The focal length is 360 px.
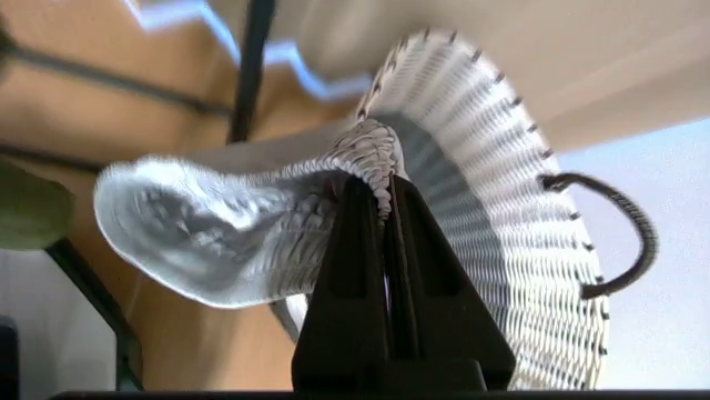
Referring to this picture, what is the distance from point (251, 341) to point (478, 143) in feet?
1.800

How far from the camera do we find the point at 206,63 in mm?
703

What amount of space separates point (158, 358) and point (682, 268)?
0.949 m

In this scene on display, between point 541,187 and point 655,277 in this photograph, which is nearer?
point 541,187

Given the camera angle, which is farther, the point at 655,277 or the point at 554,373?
the point at 655,277

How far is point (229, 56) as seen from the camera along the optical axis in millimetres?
719

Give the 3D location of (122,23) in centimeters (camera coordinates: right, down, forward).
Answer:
(-42.3, -32.4, 64.6)

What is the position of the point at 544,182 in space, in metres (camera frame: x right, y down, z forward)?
(0.231, -0.024, 0.440)

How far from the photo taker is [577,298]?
437mm

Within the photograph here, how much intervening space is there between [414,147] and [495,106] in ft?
0.555

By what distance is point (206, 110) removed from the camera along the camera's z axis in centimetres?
69.2

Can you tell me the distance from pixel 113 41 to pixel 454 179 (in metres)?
0.648

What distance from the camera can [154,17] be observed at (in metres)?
0.667

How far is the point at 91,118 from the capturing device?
61.0cm

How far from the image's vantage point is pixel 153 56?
668 millimetres

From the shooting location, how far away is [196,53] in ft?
2.287

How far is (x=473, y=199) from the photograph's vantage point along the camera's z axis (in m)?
0.569

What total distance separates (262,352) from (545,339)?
504mm

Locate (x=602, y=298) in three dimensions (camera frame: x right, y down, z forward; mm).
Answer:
(280, 109, 406)

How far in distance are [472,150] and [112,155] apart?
605 millimetres
